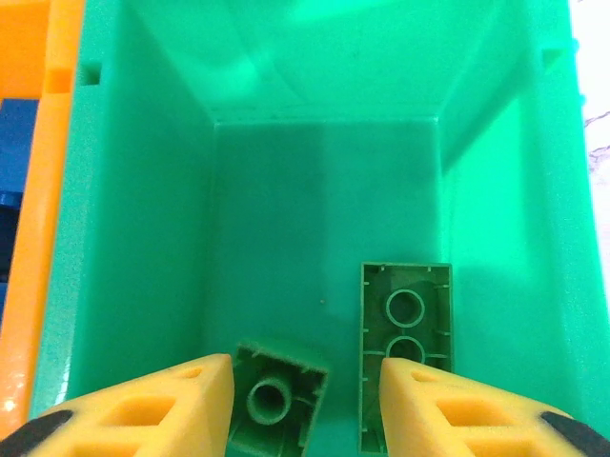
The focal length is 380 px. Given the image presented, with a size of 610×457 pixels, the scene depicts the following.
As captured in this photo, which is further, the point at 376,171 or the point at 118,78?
the point at 376,171

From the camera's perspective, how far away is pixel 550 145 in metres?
0.08

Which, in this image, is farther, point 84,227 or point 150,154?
point 150,154

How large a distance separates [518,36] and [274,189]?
102mm

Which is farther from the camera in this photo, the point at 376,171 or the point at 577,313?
the point at 376,171

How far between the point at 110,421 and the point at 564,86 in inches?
4.52

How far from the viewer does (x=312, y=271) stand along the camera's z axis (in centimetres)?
15.6

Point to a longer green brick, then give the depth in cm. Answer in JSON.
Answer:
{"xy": [405, 307], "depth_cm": 13.3}

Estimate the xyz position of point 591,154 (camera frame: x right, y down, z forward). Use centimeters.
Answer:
(12.2, -3.3, 15.8)

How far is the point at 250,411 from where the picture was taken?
0.366 ft

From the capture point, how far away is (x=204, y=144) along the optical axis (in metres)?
0.16

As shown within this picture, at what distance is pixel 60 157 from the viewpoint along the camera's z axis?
0.298 feet

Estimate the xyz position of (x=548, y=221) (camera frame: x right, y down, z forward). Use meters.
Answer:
(0.052, -0.002, 0.080)

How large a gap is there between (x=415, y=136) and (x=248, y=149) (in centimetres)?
7.3

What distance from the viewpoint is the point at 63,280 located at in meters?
0.08

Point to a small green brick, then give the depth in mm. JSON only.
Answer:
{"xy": [277, 399], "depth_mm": 121}

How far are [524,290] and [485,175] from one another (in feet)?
0.12

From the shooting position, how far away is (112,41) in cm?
9.5

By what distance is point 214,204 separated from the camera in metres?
0.16
